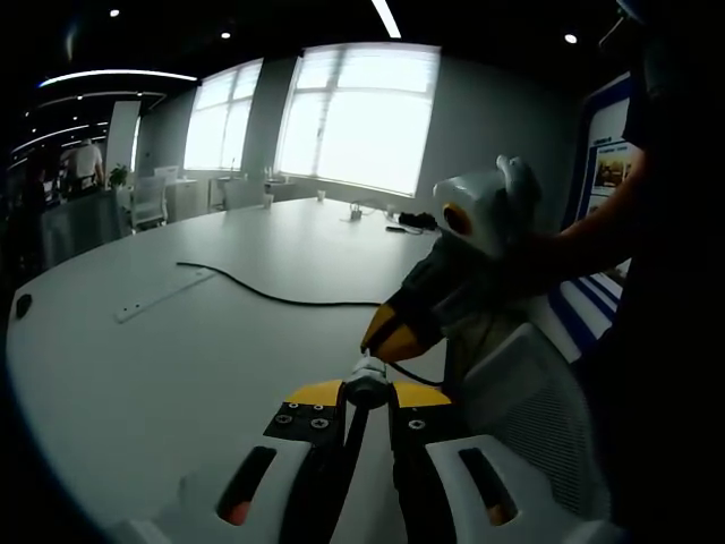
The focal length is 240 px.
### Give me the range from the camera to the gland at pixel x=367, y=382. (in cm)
Close to 10.7 centimetres.

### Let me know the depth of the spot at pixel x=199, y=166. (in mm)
Roughly 3410 millimetres from the viewpoint.

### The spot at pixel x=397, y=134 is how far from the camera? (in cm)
Its depth is about 226.8 centimetres.

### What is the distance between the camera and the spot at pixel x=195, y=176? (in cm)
It's about 340.8 centimetres away.

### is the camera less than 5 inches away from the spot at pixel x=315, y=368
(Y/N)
N

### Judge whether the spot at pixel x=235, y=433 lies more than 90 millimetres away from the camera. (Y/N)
Y

